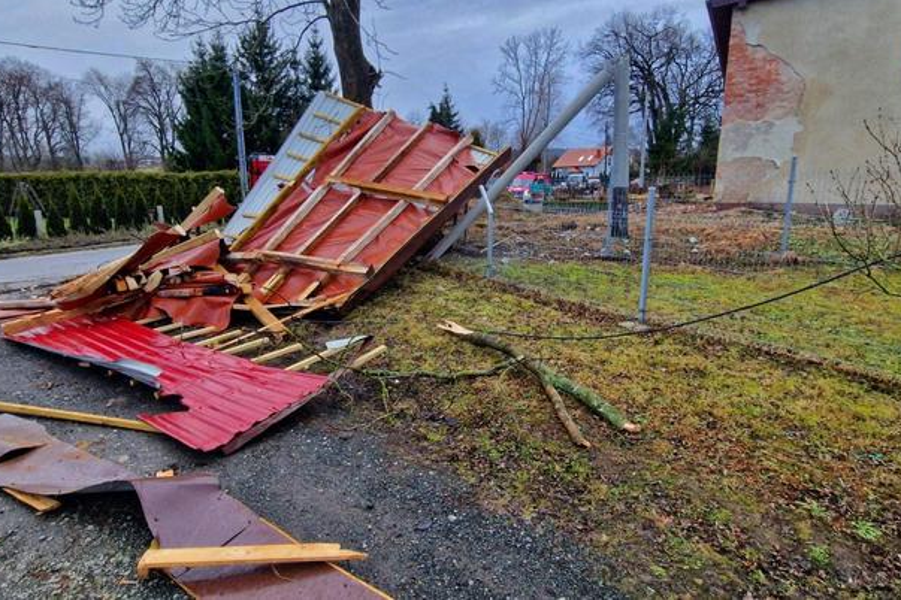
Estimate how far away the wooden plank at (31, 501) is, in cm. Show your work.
Opposite edges: (2, 490), (60, 502)
True span ≈ 28.8 cm
Apparent span = √((60 − 2)² + (502 − 490)²) = 59 px
Focal length ≈ 490 px
Distance from the camera = focal length × true span / apparent span = 490 × 28.8 / 59 = 239.2 cm
